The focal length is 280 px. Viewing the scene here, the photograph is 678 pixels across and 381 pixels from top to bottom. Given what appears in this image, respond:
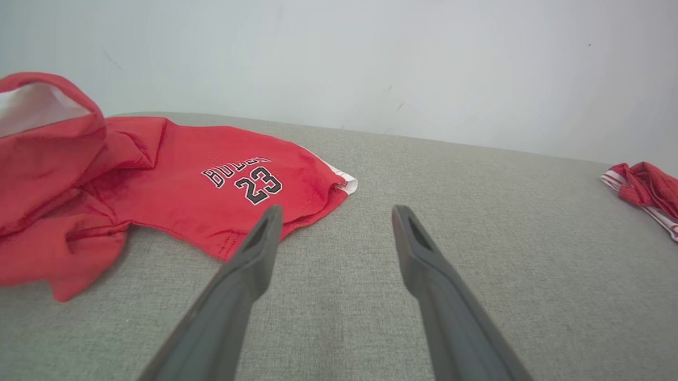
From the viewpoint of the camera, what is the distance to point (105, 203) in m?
0.20

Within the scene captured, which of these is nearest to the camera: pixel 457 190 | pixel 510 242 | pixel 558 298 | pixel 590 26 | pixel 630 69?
pixel 558 298

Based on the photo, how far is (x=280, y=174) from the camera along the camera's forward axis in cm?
25.5

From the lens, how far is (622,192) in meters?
0.38

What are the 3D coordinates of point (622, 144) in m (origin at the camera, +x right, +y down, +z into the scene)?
(0.752, -0.122, 0.721)

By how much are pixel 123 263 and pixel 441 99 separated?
1.995ft

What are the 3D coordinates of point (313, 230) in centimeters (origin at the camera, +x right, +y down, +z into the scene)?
(-2.1, 3.3, 22.6)

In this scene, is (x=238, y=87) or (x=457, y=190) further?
(x=238, y=87)

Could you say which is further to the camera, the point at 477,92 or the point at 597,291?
the point at 477,92

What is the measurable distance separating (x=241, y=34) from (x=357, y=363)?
537 mm

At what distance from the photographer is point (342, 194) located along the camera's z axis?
0.26m

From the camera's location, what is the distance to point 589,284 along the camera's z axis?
23.4 centimetres

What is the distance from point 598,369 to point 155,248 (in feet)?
1.04

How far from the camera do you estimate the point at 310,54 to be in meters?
0.52

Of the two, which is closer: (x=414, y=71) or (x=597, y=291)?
(x=597, y=291)

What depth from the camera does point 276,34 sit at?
49.5 cm

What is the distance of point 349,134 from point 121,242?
0.987 ft

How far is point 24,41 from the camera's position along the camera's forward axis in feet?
1.47

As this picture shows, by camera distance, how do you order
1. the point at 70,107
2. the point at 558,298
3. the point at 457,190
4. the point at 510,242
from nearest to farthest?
the point at 70,107, the point at 558,298, the point at 510,242, the point at 457,190

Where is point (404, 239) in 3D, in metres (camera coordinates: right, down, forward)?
(0.020, 0.016, 0.089)

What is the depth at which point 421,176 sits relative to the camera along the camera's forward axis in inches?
12.69

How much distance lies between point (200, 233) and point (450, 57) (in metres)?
0.56

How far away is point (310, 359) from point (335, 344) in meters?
0.02
